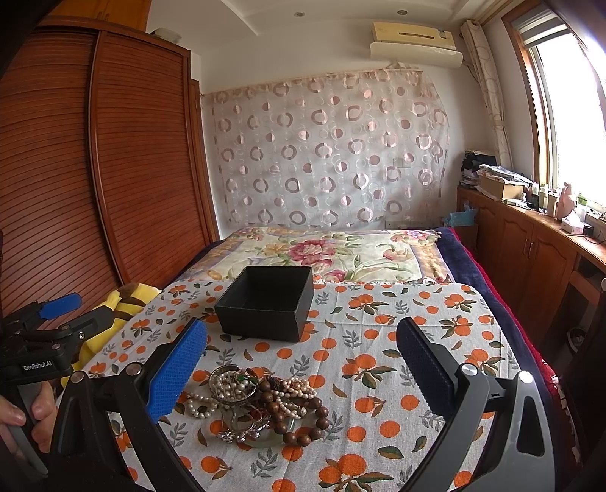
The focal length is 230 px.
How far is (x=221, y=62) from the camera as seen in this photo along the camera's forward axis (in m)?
1.727

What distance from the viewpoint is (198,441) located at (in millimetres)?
176

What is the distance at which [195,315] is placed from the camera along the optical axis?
39.5cm

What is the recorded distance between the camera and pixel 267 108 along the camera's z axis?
1881 mm

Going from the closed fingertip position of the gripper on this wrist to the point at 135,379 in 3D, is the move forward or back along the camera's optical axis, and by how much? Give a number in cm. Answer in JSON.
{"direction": "back", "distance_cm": 7.3}

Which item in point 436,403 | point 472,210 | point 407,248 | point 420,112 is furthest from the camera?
point 420,112

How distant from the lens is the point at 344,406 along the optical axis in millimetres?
215

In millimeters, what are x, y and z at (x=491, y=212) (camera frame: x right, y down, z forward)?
(1402, -322, 1284)

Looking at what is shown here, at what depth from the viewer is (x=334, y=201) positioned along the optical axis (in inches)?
84.49

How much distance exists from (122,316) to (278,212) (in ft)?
6.240

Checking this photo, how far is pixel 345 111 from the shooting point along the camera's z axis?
5.816 ft

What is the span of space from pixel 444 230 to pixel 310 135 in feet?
4.627

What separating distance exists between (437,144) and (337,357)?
7.114 feet

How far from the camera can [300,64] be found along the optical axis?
5.447ft

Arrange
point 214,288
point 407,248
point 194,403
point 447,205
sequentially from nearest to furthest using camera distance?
point 194,403, point 214,288, point 407,248, point 447,205

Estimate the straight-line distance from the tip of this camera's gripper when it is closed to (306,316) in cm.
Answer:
23.7

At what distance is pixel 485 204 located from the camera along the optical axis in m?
1.354

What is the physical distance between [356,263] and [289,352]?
85.3 cm

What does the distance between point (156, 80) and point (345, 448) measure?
1.538 meters

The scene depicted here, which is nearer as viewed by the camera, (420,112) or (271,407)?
(271,407)

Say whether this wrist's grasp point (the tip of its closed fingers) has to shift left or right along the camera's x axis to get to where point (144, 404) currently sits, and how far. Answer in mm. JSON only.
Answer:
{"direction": "left", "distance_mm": 49}

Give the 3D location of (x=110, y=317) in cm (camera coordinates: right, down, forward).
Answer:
(-15.3, 4.9, 13.4)

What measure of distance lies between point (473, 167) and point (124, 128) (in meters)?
2.466

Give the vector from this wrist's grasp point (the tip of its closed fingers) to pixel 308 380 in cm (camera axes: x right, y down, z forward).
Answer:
(0.7, 11.5, 12.6)

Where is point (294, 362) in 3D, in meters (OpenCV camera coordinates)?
(-0.011, 0.140, 0.284)

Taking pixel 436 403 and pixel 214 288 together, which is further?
pixel 214 288

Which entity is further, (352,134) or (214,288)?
(352,134)
